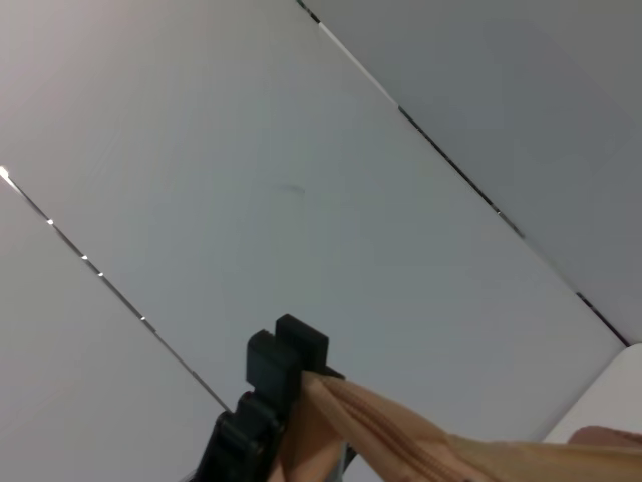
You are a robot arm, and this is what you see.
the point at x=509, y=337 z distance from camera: 775 mm.
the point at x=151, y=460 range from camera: 713 mm.
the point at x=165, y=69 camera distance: 787 mm.
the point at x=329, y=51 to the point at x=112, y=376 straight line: 493 mm.
